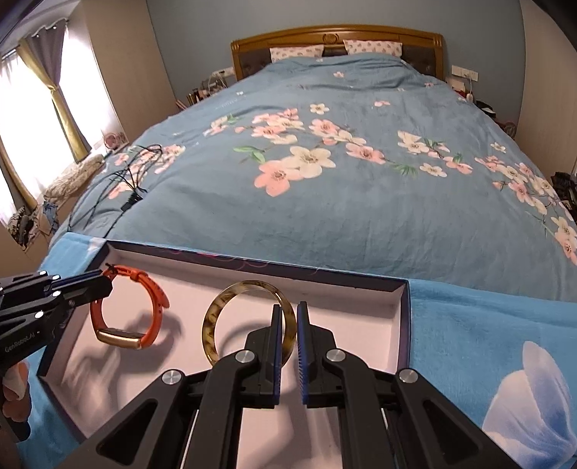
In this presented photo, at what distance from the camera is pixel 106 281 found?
13.7cm

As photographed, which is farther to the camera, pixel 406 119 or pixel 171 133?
pixel 171 133

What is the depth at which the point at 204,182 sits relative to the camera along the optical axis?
1.316 ft

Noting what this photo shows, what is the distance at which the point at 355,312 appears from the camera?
0.15 meters

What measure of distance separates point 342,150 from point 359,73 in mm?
1151

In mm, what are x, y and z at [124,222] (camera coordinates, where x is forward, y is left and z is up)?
(412, 347, 34)

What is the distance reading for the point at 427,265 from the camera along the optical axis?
0.866ft

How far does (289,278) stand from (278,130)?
434 mm

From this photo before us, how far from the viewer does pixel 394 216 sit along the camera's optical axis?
0.30m

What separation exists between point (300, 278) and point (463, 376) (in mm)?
131

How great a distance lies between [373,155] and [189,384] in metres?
0.48

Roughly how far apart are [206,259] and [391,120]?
707 millimetres

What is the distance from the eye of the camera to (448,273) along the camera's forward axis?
0.819ft

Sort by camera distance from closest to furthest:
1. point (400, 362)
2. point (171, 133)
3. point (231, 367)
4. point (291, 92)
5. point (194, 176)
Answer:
point (231, 367)
point (400, 362)
point (194, 176)
point (291, 92)
point (171, 133)

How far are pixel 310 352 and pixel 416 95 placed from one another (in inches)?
45.41

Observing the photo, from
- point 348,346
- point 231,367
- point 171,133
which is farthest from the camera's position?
point 171,133

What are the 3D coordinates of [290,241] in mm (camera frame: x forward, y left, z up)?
(327, -3, -9)

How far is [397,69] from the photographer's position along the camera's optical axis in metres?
1.12

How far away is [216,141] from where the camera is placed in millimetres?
499

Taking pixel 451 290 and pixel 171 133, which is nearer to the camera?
pixel 451 290

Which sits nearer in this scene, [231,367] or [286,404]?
[231,367]

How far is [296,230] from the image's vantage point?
327mm

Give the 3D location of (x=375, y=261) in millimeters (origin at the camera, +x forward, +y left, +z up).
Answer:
(289, -112, -33)
